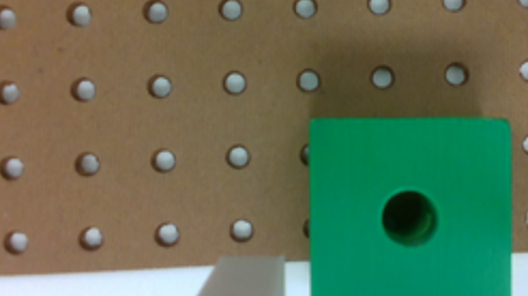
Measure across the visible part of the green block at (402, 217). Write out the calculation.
Actual size ≈ 5.6 cm
Opposite edges: (312, 217), (509, 217)
Size in the image = 509 - 312 = 197 px
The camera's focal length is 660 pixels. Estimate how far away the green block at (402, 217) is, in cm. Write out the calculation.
Distance = focal length · actual size / size in the image = 660 · 5.6 / 197 = 18.8 cm
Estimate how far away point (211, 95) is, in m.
0.217
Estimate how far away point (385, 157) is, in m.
0.188
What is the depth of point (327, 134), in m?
0.188
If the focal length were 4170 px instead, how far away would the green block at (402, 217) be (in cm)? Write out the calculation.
Distance = focal length · actual size / size in the image = 4170 · 5.6 / 197 = 118.5 cm
